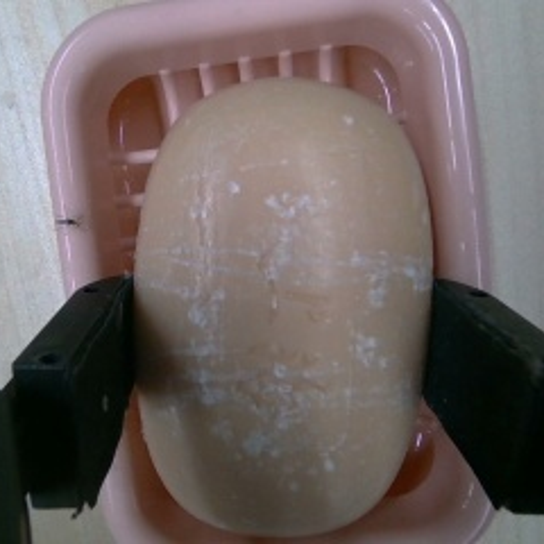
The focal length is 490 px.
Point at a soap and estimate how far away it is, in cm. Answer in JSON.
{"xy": [282, 295], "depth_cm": 7.6}
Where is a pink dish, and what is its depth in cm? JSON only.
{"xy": [75, 103], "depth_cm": 9.8}
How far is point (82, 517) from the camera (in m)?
0.141
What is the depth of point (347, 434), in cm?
7.9
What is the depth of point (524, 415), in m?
0.066
